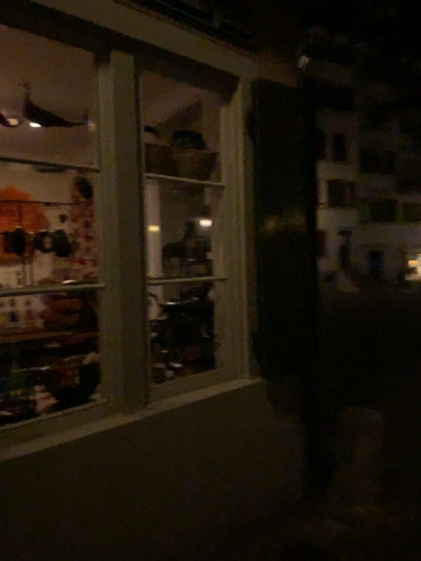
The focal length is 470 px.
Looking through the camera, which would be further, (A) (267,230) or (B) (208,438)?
(A) (267,230)

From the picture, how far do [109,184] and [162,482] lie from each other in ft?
4.17

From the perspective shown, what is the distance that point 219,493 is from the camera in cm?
225

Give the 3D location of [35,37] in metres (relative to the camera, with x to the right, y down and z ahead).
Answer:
(-0.88, -1.20, 2.38)

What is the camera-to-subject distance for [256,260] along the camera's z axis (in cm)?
241

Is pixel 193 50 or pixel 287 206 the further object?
pixel 287 206

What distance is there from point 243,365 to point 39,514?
117cm

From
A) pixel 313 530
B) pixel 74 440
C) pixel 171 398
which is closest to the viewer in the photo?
pixel 74 440

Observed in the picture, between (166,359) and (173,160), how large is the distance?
98 centimetres

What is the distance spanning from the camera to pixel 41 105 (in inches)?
125

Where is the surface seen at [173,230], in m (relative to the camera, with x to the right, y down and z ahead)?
(-0.27, -0.33, 3.56)

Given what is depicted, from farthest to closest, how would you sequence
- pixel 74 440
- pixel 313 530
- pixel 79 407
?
pixel 313 530 > pixel 79 407 > pixel 74 440

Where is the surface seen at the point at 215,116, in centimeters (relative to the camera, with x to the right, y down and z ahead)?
(3, -99, 294)

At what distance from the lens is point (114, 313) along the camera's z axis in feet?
6.47

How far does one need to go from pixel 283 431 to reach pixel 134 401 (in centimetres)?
101

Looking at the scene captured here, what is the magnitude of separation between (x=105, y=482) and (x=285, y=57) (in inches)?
92.3

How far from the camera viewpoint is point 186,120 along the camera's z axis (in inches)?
134

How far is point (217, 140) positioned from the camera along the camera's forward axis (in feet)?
9.48

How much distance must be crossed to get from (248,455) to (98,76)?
1.91m

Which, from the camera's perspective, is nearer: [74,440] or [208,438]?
[74,440]

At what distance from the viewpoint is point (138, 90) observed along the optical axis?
2.00 m

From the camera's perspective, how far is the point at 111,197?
1.94 meters

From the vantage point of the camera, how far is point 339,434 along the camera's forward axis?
2.72 meters
